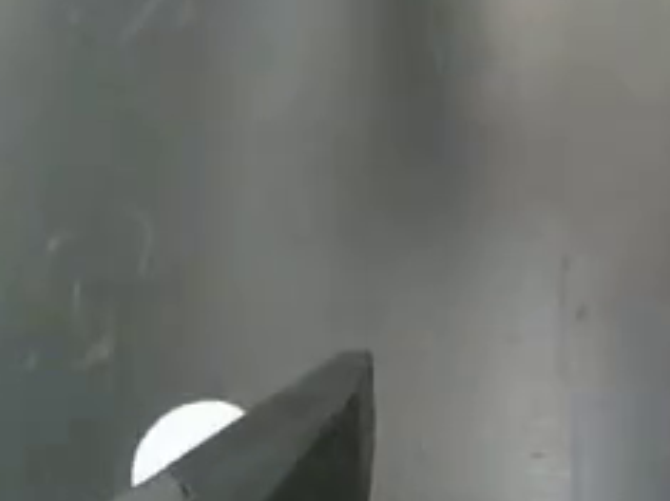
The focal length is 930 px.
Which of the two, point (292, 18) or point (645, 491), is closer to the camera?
point (645, 491)

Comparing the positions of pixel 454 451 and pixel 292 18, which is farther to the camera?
pixel 292 18

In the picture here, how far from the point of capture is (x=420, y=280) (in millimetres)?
272

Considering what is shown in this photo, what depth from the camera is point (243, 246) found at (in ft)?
0.919

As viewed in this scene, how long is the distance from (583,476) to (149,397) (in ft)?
0.396

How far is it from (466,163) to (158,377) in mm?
110

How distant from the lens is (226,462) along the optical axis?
7.8 centimetres

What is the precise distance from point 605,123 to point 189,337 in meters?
0.143

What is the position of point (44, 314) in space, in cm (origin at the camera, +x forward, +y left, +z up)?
(27.7, 8.0, -1.8)

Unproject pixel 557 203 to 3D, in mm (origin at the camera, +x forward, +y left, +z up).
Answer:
(277, -69, 14)

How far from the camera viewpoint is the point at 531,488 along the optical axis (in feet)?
0.808

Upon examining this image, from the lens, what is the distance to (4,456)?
263mm

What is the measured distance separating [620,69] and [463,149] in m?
0.061

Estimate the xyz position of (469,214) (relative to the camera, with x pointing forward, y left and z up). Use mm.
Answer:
(278, -41, 11)

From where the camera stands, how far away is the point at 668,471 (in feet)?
0.801

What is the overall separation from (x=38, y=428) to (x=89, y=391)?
0.052ft

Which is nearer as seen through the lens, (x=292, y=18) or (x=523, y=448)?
(x=523, y=448)

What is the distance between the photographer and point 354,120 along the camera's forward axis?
0.963ft

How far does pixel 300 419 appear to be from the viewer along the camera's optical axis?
0.086 m

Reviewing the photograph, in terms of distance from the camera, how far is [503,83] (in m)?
0.295
